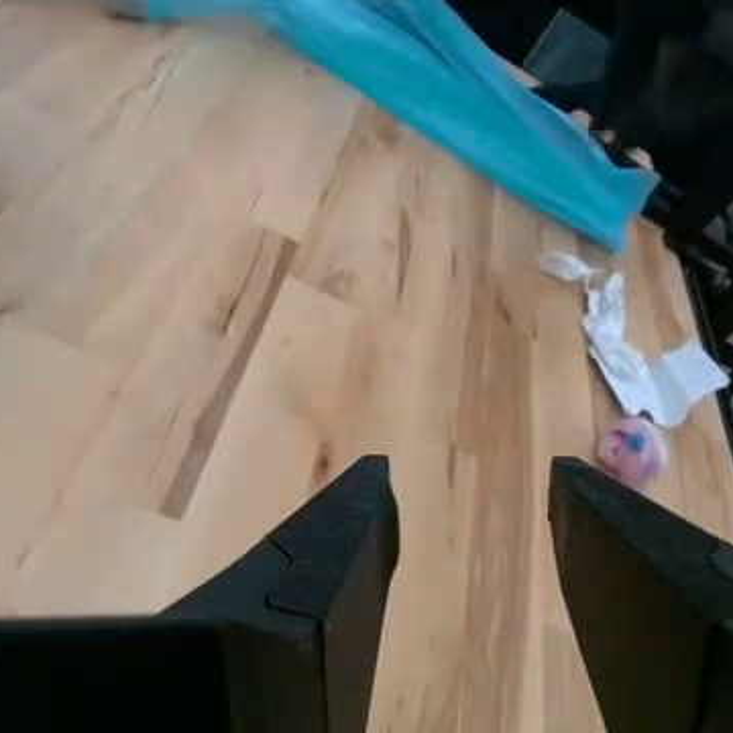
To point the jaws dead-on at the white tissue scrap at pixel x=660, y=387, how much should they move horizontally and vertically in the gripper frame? right: 172 mm and down: 122 mm
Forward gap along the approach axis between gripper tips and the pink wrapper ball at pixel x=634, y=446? about 271 mm
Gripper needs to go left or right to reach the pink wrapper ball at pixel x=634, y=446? right
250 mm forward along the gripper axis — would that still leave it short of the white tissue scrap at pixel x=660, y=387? yes
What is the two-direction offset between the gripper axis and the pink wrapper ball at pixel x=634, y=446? right: 124 mm and down: 126 mm
